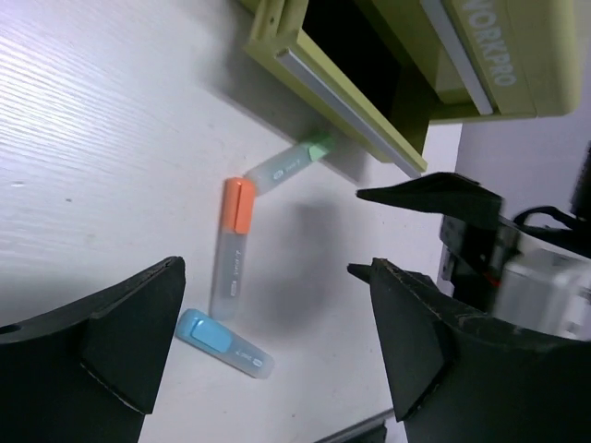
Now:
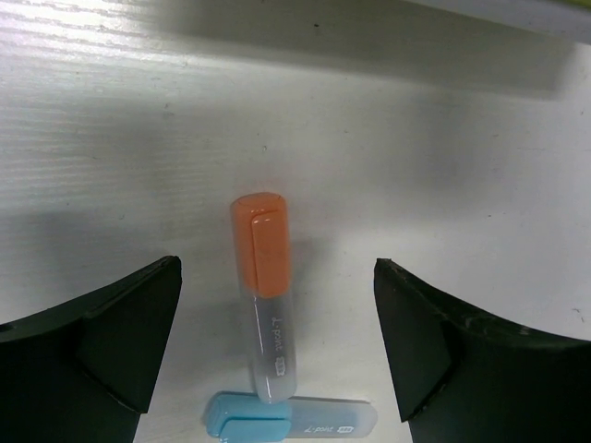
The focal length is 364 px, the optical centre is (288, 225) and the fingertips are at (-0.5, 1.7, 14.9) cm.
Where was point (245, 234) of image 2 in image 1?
[234, 194]
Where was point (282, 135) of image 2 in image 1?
[252, 154]
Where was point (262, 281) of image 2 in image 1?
[239, 221]
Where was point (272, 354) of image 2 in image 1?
[231, 278]
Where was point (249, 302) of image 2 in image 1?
[224, 239]
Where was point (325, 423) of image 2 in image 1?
[248, 351]
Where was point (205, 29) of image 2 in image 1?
[233, 93]
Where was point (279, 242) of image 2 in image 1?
[249, 205]
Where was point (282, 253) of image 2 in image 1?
[249, 213]
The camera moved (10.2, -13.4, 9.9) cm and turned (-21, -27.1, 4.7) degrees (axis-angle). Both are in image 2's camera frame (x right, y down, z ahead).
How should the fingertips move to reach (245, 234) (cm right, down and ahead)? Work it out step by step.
Match in image 1: (234, 194)
Lens distortion: small
With the camera's turn undone = (234, 194) rotated by (21, 27.1, -4.7) degrees = (408, 39)
Shift in y = 39 - 234 = -195 px
Pixels from centre = 39 - 225 = -186 px
Depth = (focal length × move down - pixels from centre × move ahead) / shift = (364 × (-13.4) - (-186) × 9.9) / (-195) = (-4877.6 - (-1841.4)) / (-195) = -3036.2 / (-195) = 15.6 cm
Right of the camera = (x - centre x) × depth / focal length = (245 - 288) × 15.6 / 364 = -1.8 cm
Down from the camera = (y - centre y) × depth / focal length = (234 - 225) × 15.6 / 364 = 0.4 cm
Offset = (right, down, depth) - fingertips = (-1.8, 0.4, 15.6) - (-0.5, 1.7, 14.9) = (-1.3, -1.3, 0.7) cm
Between the fingers? maybe
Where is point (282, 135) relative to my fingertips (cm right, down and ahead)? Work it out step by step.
Match in image 1: (252, 154)
Lens distortion: small
With the camera's turn undone = (252, 154) rotated by (21, 27.1, -4.7) degrees = (428, -21)
Shift in y = -21 - 135 = -156 px
Pixels from centre = -21 - 225 = -246 px
Depth = (focal length × move down - pixels from centre × move ahead) / shift = (364 × (-13.4) - (-246) × 9.9) / (-156) = (-4877.6 - (-2435.4)) / (-156) = -2442.2 / (-156) = 15.7 cm
Right of the camera = (x - centre x) × depth / focal length = (282 - 288) × 15.7 / 364 = -0.3 cm
Down from the camera = (y - centre y) × depth / focal length = (135 - 225) × 15.7 / 364 = -3.9 cm
Offset = (right, down, depth) - fingertips = (-0.3, -3.9, 15.7) - (-0.5, 1.7, 14.9) = (0.2, -5.6, 0.8) cm
Between the fingers? no
